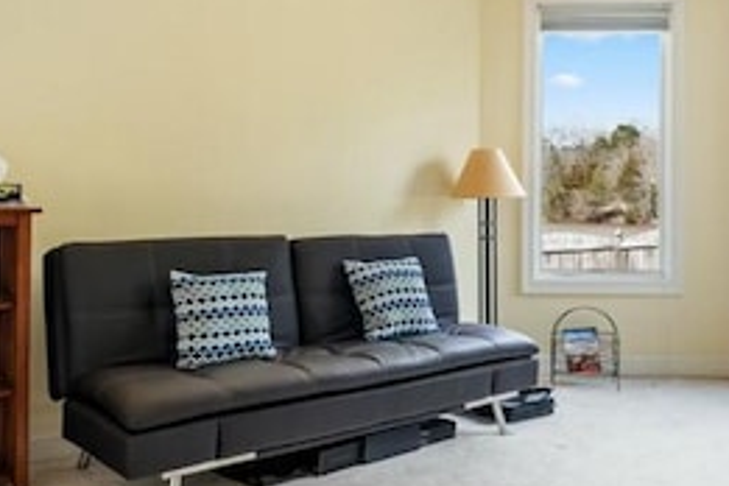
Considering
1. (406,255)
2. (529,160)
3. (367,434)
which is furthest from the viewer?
(529,160)

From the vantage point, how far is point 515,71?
5236 mm

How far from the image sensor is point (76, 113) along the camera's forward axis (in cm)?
397

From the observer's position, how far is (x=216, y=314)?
12.1ft

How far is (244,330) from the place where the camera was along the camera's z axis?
12.2 ft

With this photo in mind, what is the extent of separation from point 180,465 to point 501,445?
144cm

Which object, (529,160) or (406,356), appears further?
(529,160)

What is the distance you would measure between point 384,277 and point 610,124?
198 cm

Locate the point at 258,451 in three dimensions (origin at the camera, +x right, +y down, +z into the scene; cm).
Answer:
(-36, 74, 334)

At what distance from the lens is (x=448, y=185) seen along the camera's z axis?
5.20 metres

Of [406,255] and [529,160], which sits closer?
[406,255]

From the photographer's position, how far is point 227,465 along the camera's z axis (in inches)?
132

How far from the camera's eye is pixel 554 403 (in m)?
4.56

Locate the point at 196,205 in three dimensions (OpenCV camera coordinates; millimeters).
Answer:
(-759, -186, 4334)

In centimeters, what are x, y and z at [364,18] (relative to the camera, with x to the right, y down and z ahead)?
(2, -123, 482)

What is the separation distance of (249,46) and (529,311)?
2261mm

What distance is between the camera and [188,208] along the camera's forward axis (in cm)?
431

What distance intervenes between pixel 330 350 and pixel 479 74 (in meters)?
2.20

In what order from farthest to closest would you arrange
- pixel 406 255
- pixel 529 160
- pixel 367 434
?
pixel 529 160
pixel 406 255
pixel 367 434

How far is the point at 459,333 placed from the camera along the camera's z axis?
4155 mm

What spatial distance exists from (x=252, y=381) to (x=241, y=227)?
126cm

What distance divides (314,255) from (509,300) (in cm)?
161

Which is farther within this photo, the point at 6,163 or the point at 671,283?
the point at 671,283
